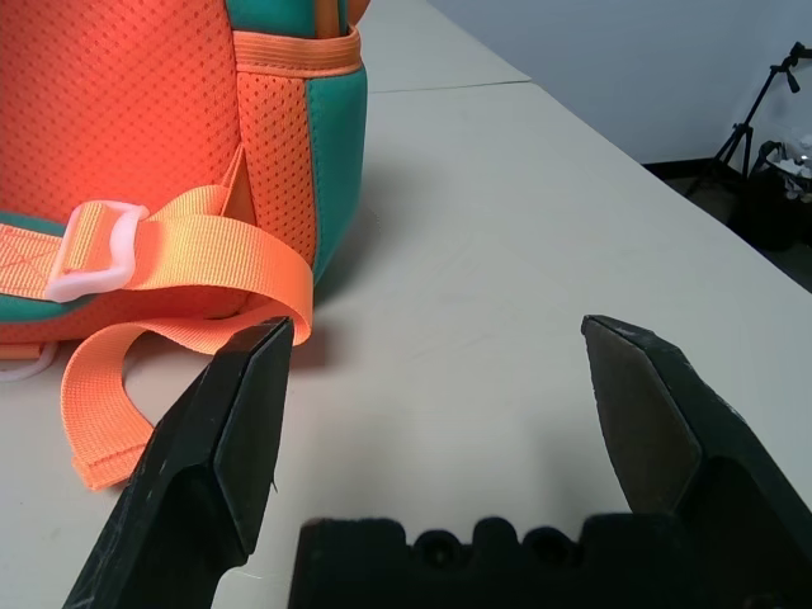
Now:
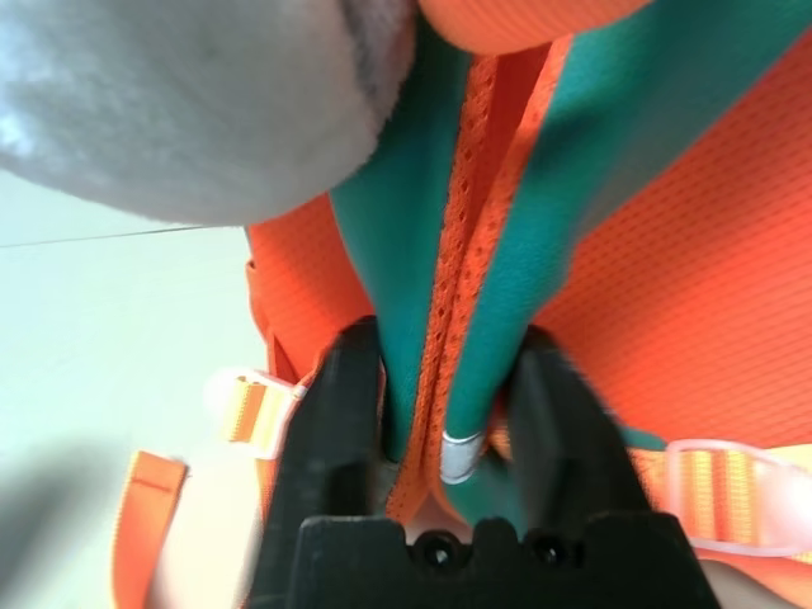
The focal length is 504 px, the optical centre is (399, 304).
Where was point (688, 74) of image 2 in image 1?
out of view
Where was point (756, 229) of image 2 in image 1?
out of view
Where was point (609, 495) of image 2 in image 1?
on the gripper
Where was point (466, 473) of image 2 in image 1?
out of view
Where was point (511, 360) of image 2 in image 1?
out of view
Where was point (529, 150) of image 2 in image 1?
out of view
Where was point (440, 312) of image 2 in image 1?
out of view
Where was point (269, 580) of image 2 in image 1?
on the gripper
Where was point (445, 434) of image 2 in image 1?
out of view
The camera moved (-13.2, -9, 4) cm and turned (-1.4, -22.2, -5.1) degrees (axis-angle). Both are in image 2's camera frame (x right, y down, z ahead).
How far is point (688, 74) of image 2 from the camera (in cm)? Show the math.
In image 1: out of view, so can't triangulate
Depth ≈ 8.0 cm
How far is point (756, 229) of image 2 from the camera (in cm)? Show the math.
In image 1: out of view, so can't triangulate
Depth ≈ 11.1 cm
